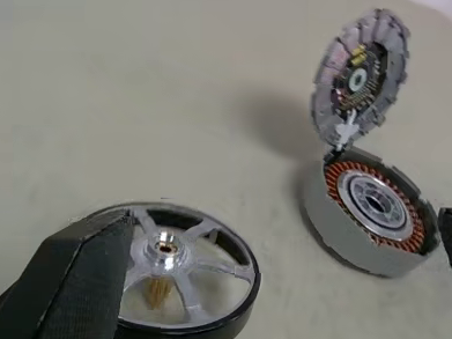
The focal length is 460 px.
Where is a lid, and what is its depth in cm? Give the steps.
Pixel: (362, 73)
Edge pixels: (328, 143), (391, 11)
Size in pixels = √((391 − 328)² + (143 − 11)²) = 146 px
Real size ≈ 8.3 cm
Distance from the camera = focal length × real size / size in pixels = 460 × 8.3 / 146 = 26.2 cm
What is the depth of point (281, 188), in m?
0.288
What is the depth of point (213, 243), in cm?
20.0
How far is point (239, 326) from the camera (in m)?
0.179
